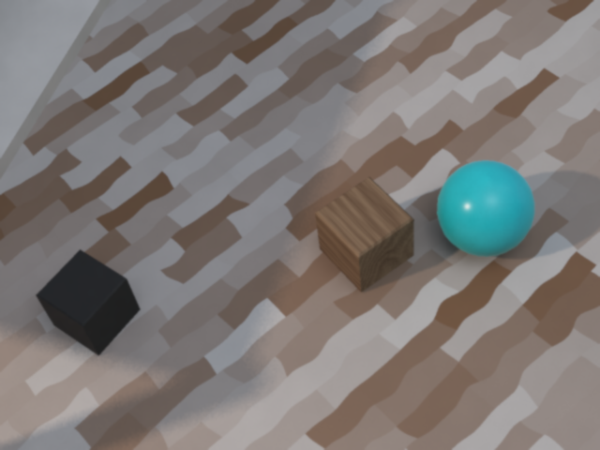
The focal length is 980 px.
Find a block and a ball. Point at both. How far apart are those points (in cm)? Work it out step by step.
Block: at (89, 302), depth ≈ 45.1 cm
Ball: at (486, 208), depth ≈ 44.8 cm
Offset in the image plane ≈ 18.7 cm
Depth offset = 45.1 - 44.8 = 0.3 cm
Total distance = √(offset in the image plane² + depth offset²) = √(18.7² + 0.3²) = 18.7 cm
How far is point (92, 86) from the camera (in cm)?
57.3
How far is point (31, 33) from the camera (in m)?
0.590
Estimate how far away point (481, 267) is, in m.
0.479
